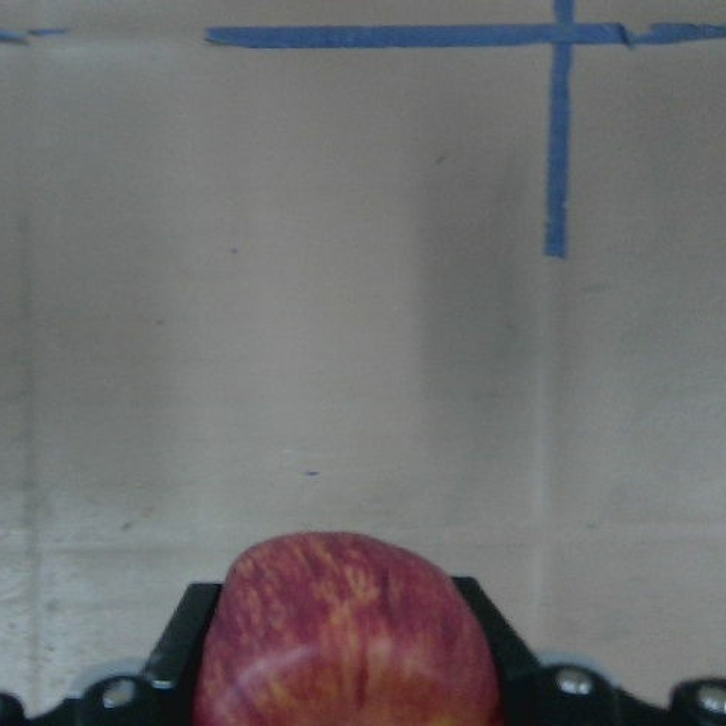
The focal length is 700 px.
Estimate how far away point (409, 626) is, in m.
0.122
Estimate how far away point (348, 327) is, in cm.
34.7
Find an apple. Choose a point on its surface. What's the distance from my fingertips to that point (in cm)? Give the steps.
Where the fingertips would meet: pixel (329, 618), depth ≈ 16.0 cm
Apple: pixel (339, 628), depth ≈ 12.0 cm
Ahead = object depth − fingertip depth = 12.0 − 16.0 = -4.0 cm
Right of the fingertips ≈ -0.1 cm
Down from the fingertips ≈ -1.3 cm
Total distance = √(ahead² + right² + down²) = √((-4.0)² + (-0.1)² + (-1.3)²) = 4.2 cm
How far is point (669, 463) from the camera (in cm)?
35.7
